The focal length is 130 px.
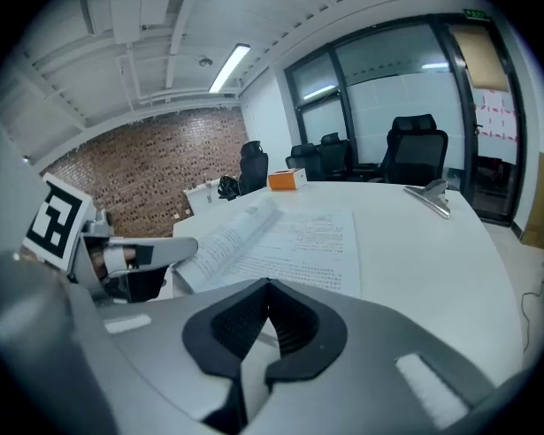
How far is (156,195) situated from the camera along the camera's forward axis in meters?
1.985

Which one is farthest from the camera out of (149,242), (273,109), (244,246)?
(273,109)

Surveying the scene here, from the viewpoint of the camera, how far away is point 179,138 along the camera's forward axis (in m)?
2.008

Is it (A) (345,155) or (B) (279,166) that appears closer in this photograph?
(A) (345,155)

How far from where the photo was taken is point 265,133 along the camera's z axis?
243.0cm

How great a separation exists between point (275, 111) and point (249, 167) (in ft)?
5.233

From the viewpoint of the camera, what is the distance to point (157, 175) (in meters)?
1.922

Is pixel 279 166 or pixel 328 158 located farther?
pixel 279 166

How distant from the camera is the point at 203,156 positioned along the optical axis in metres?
2.400

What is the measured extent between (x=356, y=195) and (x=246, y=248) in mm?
310

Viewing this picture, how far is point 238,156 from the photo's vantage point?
9.391 feet

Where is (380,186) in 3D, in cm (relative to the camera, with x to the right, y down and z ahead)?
(33.5, -9.1, 33.9)

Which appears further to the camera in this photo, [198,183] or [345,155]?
[198,183]

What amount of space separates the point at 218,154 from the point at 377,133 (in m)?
2.872

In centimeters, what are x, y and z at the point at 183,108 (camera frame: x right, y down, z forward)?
(-171.9, -211.0, 183.3)

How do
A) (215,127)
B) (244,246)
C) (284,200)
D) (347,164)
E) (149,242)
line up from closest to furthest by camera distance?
(149,242)
(244,246)
(284,200)
(347,164)
(215,127)

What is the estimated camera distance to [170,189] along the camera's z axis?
2.129m

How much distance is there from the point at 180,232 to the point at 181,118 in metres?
2.918

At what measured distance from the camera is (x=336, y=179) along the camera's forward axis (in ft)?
4.126

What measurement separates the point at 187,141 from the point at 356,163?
9.899ft

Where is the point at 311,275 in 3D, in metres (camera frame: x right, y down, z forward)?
(0.046, 0.067, 0.144)

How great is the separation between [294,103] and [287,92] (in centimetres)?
25.1

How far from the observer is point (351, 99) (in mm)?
1330
